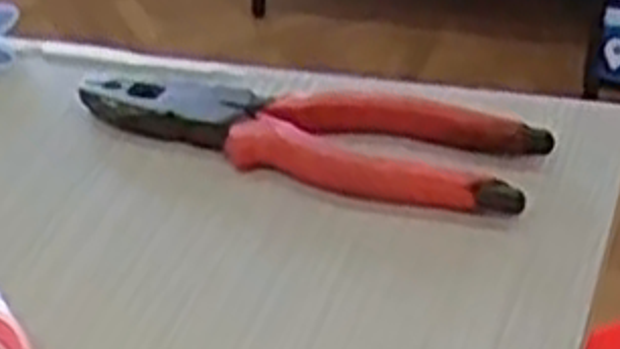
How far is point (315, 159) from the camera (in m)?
0.493
